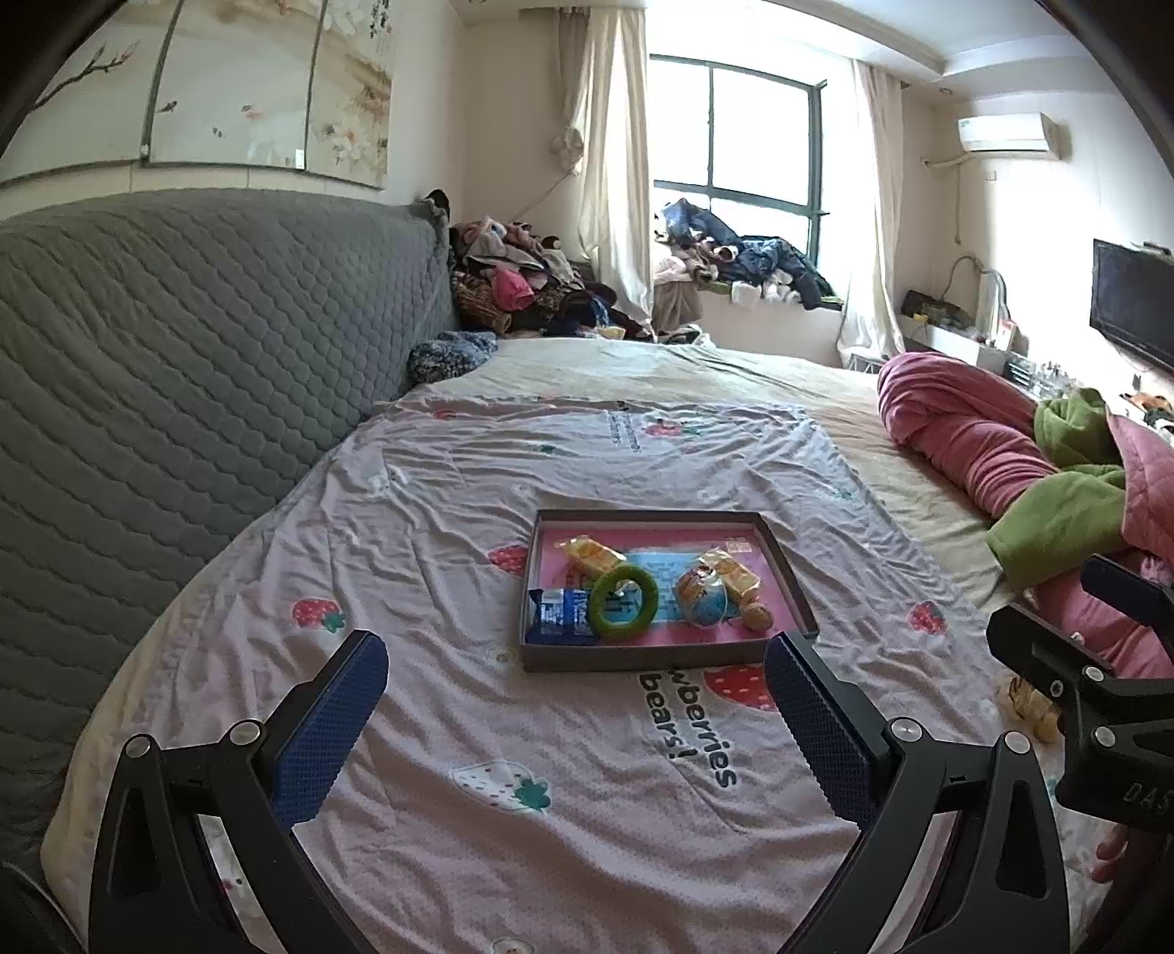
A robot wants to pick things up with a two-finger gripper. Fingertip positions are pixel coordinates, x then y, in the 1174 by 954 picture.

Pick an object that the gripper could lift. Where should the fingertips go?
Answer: [[668, 586], [729, 632]]

